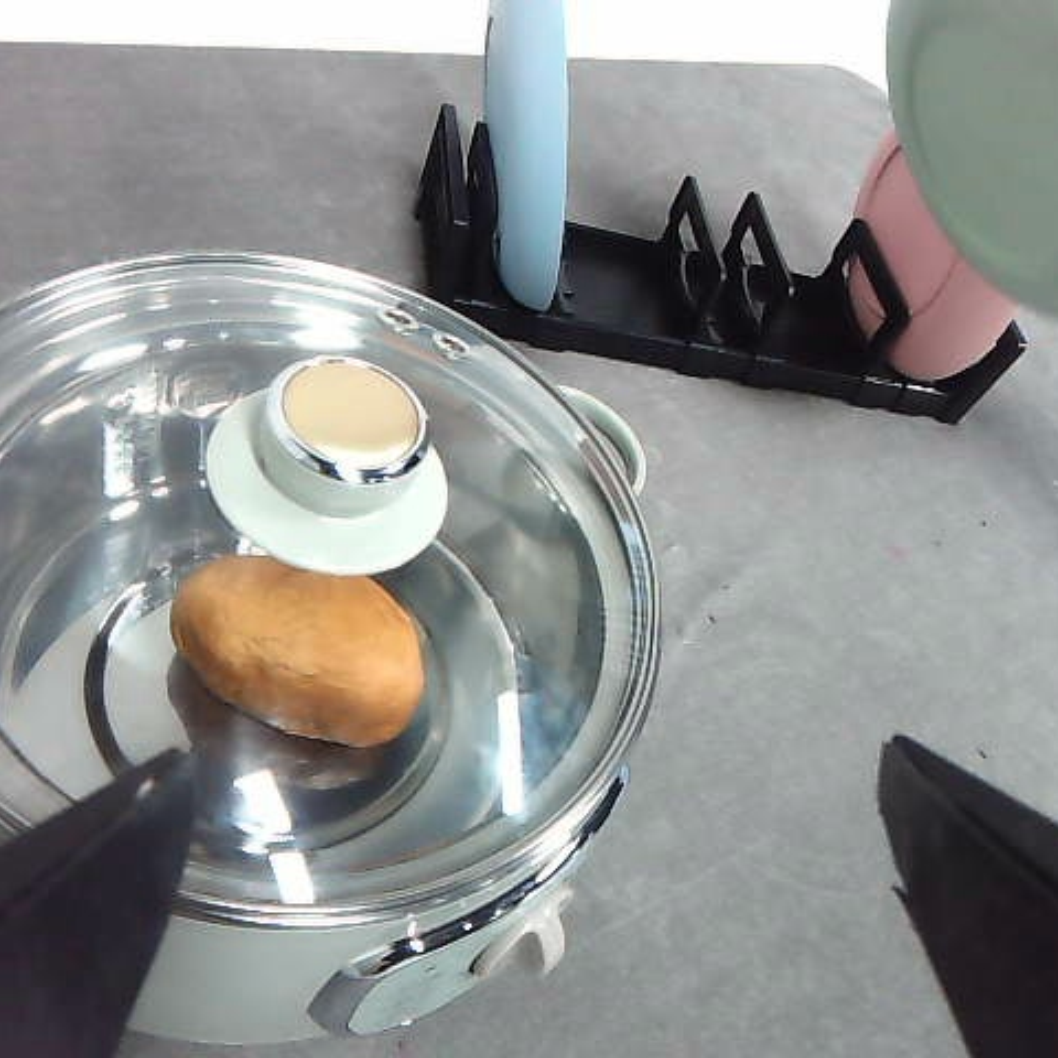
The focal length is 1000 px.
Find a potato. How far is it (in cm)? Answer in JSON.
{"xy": [311, 651], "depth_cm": 34.2}
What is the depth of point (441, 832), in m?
0.384
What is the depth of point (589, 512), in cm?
38.8
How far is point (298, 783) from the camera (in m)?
0.386
